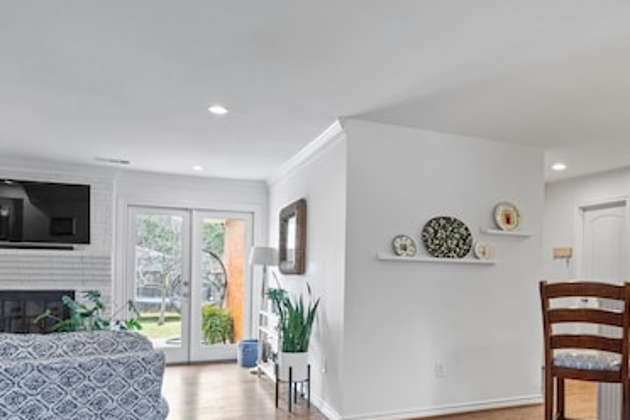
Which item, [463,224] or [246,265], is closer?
[463,224]

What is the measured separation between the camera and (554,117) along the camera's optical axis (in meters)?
3.77

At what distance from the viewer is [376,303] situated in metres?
4.00

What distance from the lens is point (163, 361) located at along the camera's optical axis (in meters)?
2.37

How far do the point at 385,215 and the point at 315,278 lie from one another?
98 cm

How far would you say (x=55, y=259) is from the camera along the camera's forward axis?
21.0ft

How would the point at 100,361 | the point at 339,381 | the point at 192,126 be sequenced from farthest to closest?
the point at 192,126
the point at 339,381
the point at 100,361

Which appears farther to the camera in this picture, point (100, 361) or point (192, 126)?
point (192, 126)

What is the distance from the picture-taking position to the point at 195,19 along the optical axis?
105 inches

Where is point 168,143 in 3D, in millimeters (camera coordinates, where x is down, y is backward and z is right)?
(-591, -5254, -1314)

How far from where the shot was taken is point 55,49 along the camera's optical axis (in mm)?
3180

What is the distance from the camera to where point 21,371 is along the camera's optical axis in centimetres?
209

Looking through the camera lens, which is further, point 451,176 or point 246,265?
point 246,265

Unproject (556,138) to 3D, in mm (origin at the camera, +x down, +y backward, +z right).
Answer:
(-617, -4301, 2065)

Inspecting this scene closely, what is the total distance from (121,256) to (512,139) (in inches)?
187

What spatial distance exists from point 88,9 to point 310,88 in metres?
1.29

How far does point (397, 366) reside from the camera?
3.98 metres

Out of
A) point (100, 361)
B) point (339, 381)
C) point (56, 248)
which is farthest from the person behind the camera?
point (56, 248)

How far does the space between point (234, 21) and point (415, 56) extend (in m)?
0.94

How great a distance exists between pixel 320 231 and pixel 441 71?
6.44ft

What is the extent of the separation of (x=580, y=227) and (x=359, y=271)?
3356 mm

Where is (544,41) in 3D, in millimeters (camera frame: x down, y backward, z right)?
(-840, -2582, 1154)

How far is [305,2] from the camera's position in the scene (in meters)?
2.42
